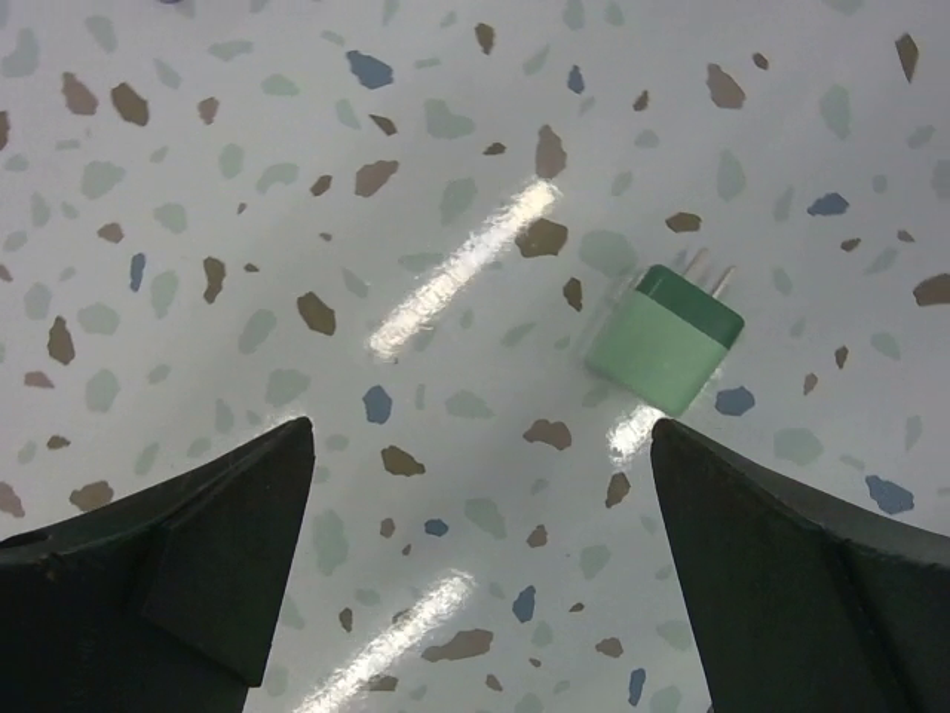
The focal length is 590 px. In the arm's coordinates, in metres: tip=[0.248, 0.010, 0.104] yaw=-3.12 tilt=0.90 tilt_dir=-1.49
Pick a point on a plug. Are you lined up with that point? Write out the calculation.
Plug: pixel (668, 334)
Going straight down, the gripper lands at: (498, 413)
Error right in the image ≈ 0.063 m
Error up in the image ≈ 0.031 m
Image right, in the arm's axes = (cos(yaw), sin(yaw)) = (cos(-3.12), sin(-3.12)) = (-1.000, -0.022)
Image up, in the arm's axes = (-sin(yaw), cos(yaw)) = (0.022, -1.000)
Move = error right · image right + error up · image up = 0.063 · (-1.000, -0.022) + 0.031 · (0.022, -1.000) = (-0.062, -0.032) m
Goal = tip + move = (0.248, 0.010) + (-0.062, -0.032) = (0.186, -0.022) m
Distance to move = √((-0.062)² + (-0.032)²) = 0.070 m
Lined up (within 0.02 m)? 0.070 ≥ 0.02, so no
